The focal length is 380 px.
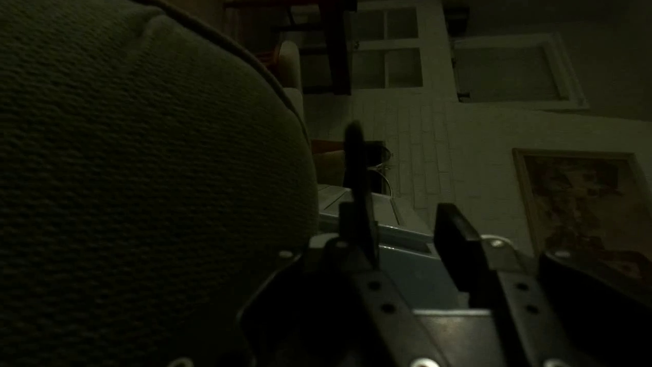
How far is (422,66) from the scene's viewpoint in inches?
94.43

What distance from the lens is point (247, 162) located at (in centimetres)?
16.9

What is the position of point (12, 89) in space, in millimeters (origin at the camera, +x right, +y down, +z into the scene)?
(-96, -29, 116)

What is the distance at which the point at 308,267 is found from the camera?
0.121 meters

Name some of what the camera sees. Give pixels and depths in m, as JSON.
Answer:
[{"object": "pale cabinet", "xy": [422, 272], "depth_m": 0.361}]

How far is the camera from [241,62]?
0.207 meters

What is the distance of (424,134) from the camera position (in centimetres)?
210.9

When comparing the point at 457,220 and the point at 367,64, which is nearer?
the point at 457,220

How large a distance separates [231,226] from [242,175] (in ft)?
0.081

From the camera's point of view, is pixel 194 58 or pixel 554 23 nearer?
pixel 194 58

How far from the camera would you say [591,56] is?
259.5 centimetres

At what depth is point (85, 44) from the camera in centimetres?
13.9

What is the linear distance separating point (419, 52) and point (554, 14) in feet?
3.942

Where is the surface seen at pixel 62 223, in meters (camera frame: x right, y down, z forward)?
(-0.075, 0.011, 0.108)

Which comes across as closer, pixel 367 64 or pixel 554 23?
pixel 367 64

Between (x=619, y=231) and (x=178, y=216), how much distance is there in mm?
2225

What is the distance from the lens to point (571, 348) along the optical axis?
0.072 meters

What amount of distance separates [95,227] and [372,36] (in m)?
2.737
